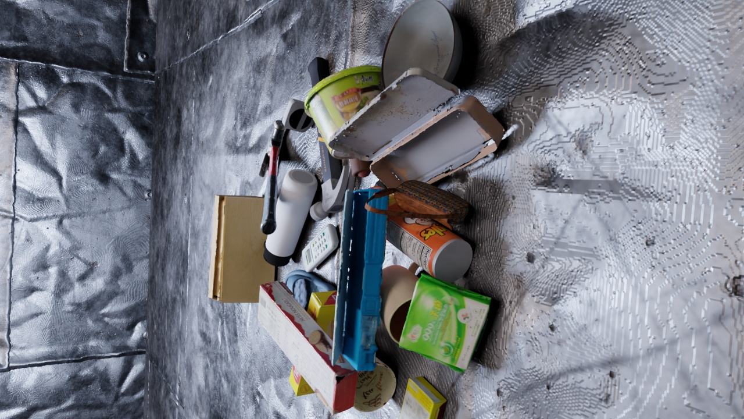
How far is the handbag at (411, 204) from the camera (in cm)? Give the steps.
Opposite edges: (366, 201), (469, 213)
True size across the line of sight ≈ 12.6 cm
Size in pixels = √((469 − 366)² + (213 − 201)²) = 104 px
Focal length ≈ 530 px
Depth = focal length × true size ÷ size in pixels = 530 × 12.6 ÷ 104 = 64.2 cm
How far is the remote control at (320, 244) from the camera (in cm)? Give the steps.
Opposite edges: (302, 264), (337, 231)
True size across the line of sight ≈ 9.3 cm
Size in pixels = √((337 − 302)² + (264 − 231)²) = 48 px
Depth = focal length × true size ÷ size in pixels = 530 × 9.3 ÷ 48 = 102.7 cm
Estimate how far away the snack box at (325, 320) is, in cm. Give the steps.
Opposite edges: (326, 290), (300, 396)
True size across the line of sight ≈ 19.1 cm
Size in pixels = √((326 − 300)² + (396 − 290)²) = 109 px
Depth = focal length × true size ÷ size in pixels = 530 × 19.1 ÷ 109 = 92.9 cm
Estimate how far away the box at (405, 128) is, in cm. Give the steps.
Opposite edges: (353, 173), (454, 85)
True size across the line of sight ≈ 17.8 cm
Size in pixels = √((454 − 353)² + (173 − 85)²) = 134 px
Depth = focal length × true size ÷ size in pixels = 530 × 17.8 ÷ 134 = 70.4 cm
